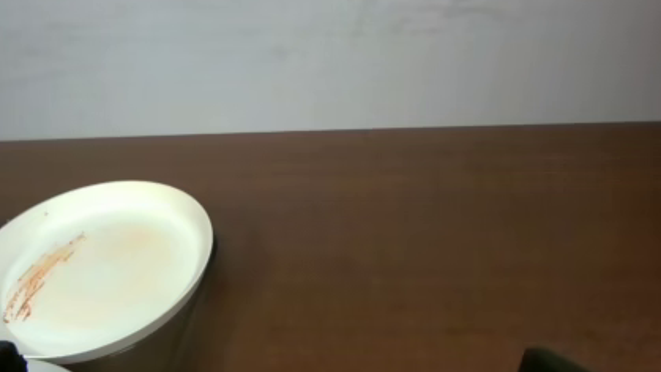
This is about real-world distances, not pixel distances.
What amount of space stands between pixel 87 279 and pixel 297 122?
321mm

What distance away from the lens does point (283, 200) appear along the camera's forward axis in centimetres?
45.5

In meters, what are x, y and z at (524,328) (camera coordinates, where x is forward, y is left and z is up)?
(0.329, -0.117, -0.087)

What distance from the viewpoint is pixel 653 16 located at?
0.54m

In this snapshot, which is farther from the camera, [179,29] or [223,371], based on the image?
[179,29]

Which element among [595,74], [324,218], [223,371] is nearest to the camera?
[223,371]

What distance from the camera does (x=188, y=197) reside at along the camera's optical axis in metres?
0.42

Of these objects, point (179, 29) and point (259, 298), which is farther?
point (179, 29)

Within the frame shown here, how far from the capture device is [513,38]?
1.815 ft

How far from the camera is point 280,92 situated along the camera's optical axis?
59.1 cm

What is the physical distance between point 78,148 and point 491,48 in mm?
471

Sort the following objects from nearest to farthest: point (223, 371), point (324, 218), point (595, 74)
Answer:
1. point (223, 371)
2. point (324, 218)
3. point (595, 74)

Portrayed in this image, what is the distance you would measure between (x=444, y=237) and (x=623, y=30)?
0.32 metres

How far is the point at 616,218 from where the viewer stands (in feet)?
1.42

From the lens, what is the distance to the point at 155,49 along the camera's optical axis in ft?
1.87

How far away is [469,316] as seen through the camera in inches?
13.29

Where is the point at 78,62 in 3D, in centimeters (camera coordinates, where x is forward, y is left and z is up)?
(58.2, 30.4, 14.9)

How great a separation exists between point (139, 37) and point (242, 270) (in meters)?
0.34

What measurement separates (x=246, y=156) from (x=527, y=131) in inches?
11.74

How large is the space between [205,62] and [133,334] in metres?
0.36

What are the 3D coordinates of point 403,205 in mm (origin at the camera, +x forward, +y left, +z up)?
(449, -60, -17)

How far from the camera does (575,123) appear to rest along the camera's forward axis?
0.59m

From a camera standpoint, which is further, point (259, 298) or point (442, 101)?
point (442, 101)
